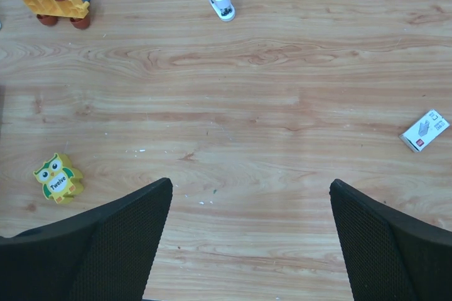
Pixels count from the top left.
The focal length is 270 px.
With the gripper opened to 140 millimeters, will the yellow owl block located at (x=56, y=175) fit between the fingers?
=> yes
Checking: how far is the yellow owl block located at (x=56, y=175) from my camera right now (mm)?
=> 404
